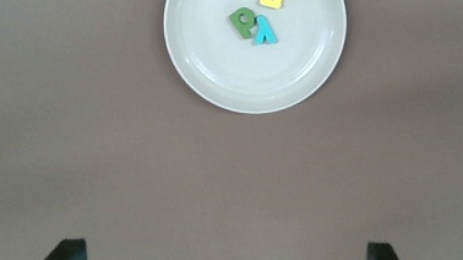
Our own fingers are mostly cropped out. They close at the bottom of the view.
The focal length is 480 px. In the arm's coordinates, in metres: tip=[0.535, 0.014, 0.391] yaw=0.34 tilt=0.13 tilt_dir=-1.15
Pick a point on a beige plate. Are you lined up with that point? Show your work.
Beige plate: pixel (224, 70)
Going straight down, the gripper lands at: (246, 50)
Error right in the picture ~ -0.025 m
Error up in the picture ~ -0.022 m
Picture right, in the arm's axes = (cos(yaw), sin(yaw)) = (cos(0.34), sin(0.34)) = (0.943, 0.333)
Picture up, in the arm's axes = (-sin(yaw), cos(yaw)) = (-0.333, 0.943)
Move = error right * picture right + error up * picture up = -0.025 * (0.943, 0.333) + (-0.022) * (-0.333, 0.943) = (-0.016, -0.029) m
New position = tip + move = (0.535, 0.014) + (-0.016, -0.029) = (0.519, -0.015) m
Length of the move = sqrt((-0.016)**2 + (-0.029)**2) = 0.033 m
Lined up (within 0.02 m)? 0.033 >= 0.02, so no
